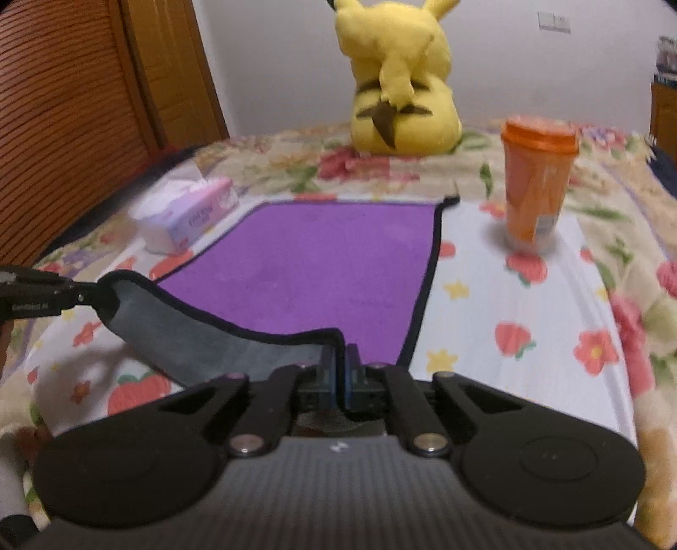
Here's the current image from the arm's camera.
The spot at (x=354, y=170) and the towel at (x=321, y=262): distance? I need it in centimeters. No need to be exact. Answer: 33
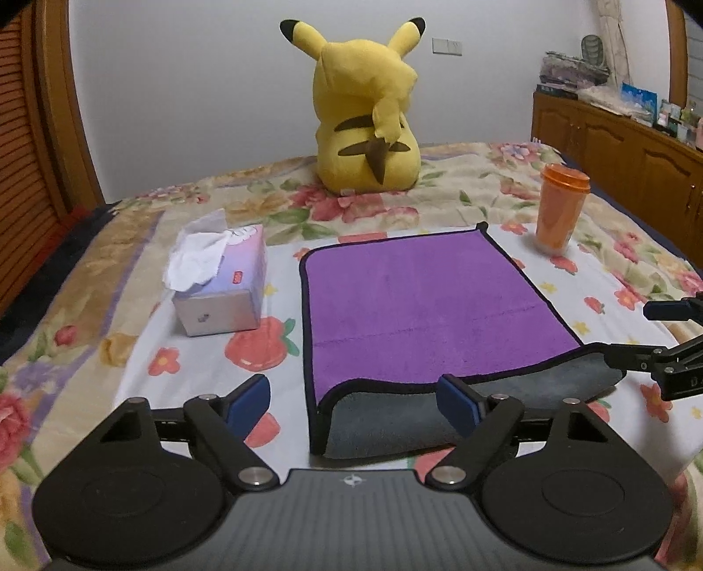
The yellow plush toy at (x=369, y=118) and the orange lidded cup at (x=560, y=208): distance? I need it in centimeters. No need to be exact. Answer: 42
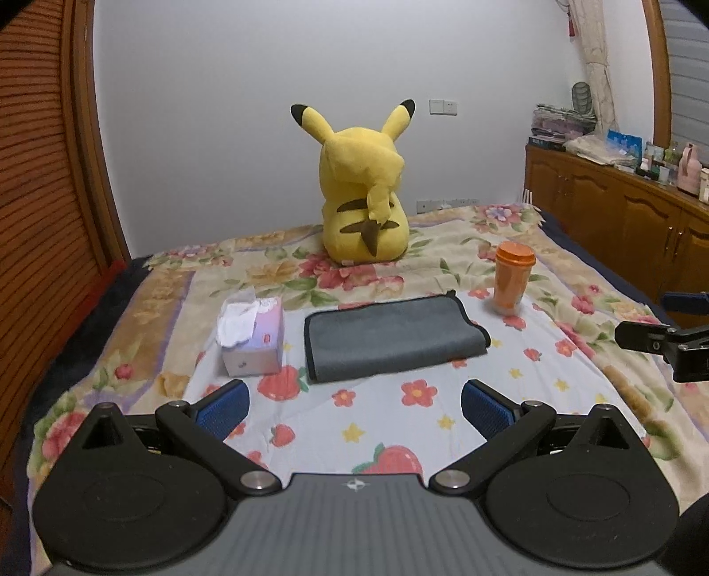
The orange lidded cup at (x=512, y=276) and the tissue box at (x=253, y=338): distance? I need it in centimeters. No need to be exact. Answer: 47
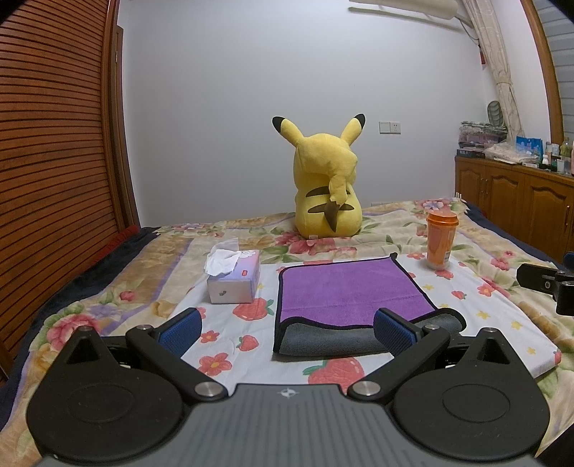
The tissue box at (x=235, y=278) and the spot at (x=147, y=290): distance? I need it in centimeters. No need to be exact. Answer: 27
